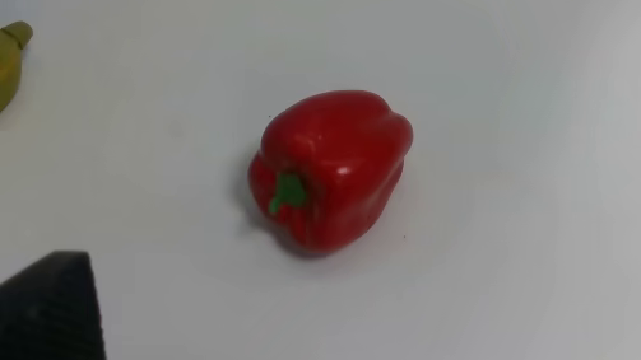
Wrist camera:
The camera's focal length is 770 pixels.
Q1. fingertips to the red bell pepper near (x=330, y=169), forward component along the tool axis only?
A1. I'd say 23.4 centimeters.

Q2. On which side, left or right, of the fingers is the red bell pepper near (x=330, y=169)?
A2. Looks like left.

